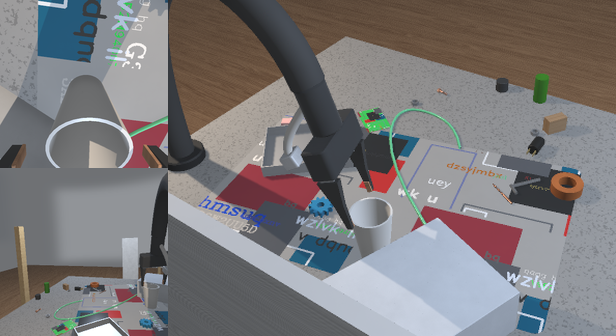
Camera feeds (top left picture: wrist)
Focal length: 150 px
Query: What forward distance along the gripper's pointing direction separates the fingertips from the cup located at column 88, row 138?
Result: The cup located at column 88, row 138: 57 mm.
